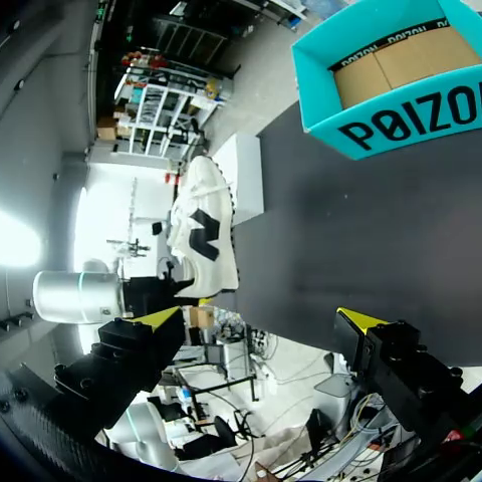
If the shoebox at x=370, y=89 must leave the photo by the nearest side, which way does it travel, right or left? right
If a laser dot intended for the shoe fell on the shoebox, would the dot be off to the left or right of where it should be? right
